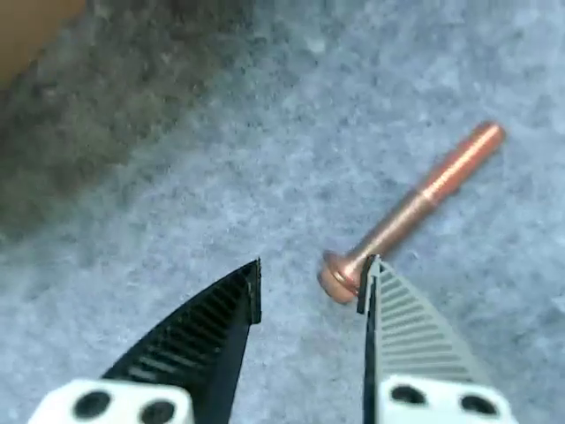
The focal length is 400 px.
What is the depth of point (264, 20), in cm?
11.4
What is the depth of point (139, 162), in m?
0.13
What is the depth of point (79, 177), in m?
0.13
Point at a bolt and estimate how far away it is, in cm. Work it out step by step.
Pixel: (410, 208)
Edge pixels: (325, 290), (488, 121)
Span in the image = sqrt((488 - 325)**2 + (290 - 121)**2) = 235 px
Physical span ~ 7.7 cm
Distance from the camera = focal length * physical span / span in the image = 400 * 7.7 / 235 = 13.1 cm
